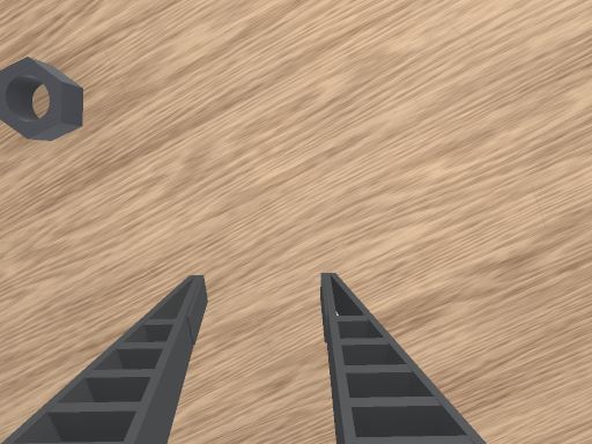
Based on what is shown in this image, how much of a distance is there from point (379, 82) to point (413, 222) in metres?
0.085

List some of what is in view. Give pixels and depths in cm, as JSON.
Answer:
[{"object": "nut", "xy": [23, 91], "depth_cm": 22.3}]

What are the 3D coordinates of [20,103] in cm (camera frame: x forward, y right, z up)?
(22.3, -16.1, 6.9)

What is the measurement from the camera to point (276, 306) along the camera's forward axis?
246 mm

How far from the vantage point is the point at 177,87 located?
227 millimetres

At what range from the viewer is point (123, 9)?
221 millimetres

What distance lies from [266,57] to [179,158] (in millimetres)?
79

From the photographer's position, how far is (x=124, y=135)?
0.764ft

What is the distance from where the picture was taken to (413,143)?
0.742 feet

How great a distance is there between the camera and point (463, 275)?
0.778 ft

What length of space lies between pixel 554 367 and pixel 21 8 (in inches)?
15.44

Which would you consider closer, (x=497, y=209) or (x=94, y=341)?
(x=497, y=209)

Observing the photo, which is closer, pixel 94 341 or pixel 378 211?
pixel 378 211

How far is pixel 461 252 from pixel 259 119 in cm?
14.7

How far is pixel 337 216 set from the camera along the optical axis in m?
0.235

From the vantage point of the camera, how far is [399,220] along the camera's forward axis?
23.4 cm

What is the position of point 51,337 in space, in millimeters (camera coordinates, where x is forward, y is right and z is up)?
(256, -164, -77)
